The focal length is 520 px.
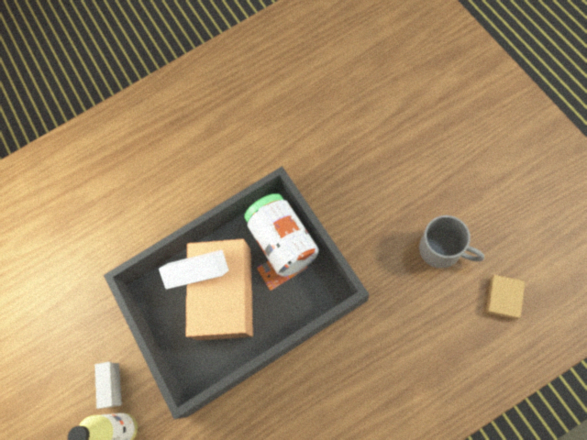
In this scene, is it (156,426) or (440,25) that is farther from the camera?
(440,25)

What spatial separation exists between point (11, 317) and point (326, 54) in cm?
87.2

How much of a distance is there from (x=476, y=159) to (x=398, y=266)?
0.28 m

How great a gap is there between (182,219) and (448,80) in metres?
0.64

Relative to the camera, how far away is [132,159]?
114.5 cm

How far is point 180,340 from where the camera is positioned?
39.60 inches

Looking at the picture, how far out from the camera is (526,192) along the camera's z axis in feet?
3.37

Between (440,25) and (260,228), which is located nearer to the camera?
(260,228)

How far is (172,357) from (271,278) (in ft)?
0.79

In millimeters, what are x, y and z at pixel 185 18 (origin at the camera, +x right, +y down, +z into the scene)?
(-439, -820, 2123)

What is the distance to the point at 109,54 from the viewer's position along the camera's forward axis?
2107mm

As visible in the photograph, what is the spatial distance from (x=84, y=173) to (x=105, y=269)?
8.97 inches

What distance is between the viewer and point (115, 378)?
0.98 metres

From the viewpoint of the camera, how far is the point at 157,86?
1.20 meters

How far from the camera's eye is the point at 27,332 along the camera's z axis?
1.05 metres

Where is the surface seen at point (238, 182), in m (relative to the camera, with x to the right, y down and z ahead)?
(-0.115, -0.078, 1.100)

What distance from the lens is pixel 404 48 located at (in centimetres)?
116.0

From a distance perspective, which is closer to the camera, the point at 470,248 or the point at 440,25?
the point at 470,248

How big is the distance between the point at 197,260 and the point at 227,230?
148 mm

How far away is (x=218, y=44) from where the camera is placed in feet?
3.99

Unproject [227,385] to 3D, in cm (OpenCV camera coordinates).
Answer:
(-11.5, 28.6, 90.0)
